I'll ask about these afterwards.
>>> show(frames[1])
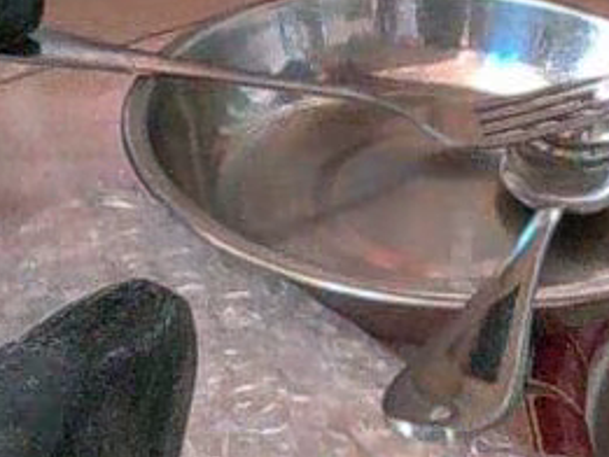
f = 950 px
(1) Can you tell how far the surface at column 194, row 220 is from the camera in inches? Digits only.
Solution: 8.0
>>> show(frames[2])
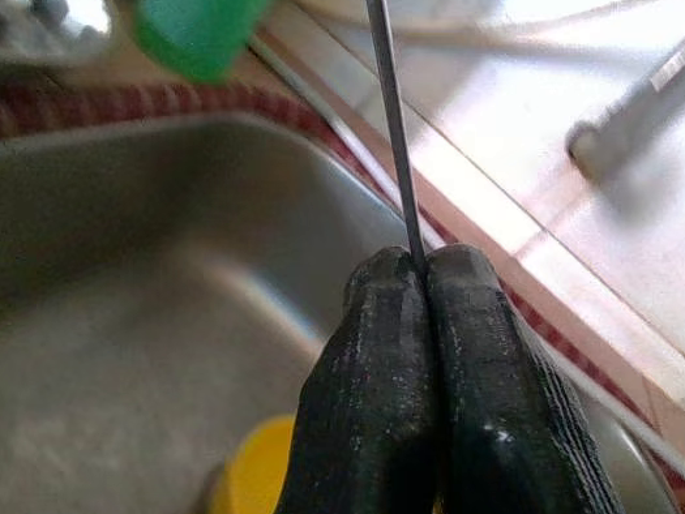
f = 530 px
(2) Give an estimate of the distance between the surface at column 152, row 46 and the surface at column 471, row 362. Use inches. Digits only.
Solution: 11.5
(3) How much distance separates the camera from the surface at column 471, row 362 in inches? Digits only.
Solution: 2.5
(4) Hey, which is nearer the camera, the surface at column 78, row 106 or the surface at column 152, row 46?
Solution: surface at column 78, row 106
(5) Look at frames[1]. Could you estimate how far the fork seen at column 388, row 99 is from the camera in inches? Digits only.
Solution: 11.6
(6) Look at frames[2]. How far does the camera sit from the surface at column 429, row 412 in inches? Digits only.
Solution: 2.4
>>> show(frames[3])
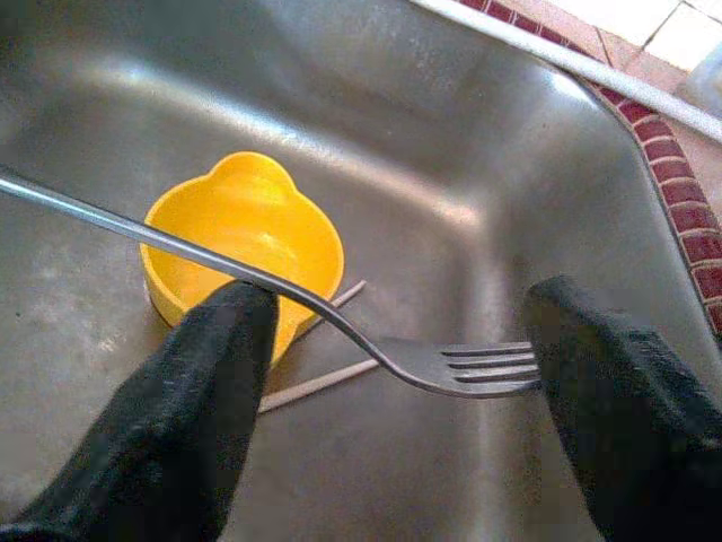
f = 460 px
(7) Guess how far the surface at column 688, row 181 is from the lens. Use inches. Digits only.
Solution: 9.2
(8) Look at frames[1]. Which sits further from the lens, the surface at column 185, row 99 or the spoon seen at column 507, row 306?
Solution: surface at column 185, row 99
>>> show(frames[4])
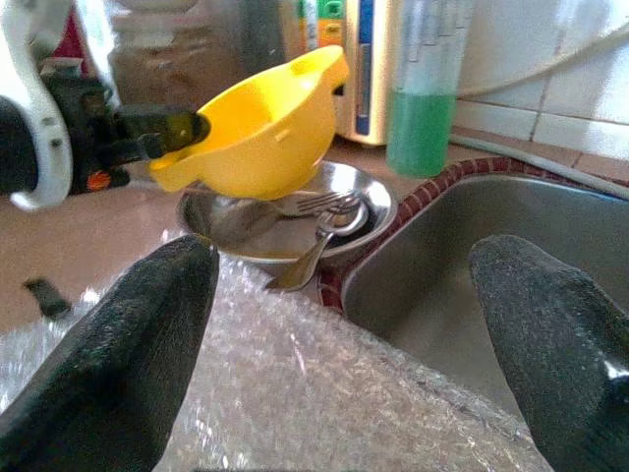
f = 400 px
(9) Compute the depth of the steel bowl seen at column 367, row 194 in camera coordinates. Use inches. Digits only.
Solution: 12.9
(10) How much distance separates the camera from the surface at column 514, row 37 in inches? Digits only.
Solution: 17.5
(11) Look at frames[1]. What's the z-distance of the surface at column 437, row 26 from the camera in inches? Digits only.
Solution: 12.1
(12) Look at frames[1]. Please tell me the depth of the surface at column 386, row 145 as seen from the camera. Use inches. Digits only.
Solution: 11.2
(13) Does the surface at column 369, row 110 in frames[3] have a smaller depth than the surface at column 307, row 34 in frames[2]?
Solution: yes
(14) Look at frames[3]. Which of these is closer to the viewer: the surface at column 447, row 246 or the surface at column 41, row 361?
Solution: surface at column 41, row 361
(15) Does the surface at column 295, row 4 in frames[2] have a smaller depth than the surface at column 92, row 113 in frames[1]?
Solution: no
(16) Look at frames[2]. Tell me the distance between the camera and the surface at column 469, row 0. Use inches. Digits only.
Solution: 15.5
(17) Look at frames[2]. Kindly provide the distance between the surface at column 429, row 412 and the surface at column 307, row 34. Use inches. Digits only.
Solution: 17.4
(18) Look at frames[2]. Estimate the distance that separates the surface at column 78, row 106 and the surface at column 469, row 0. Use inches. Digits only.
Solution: 11.9
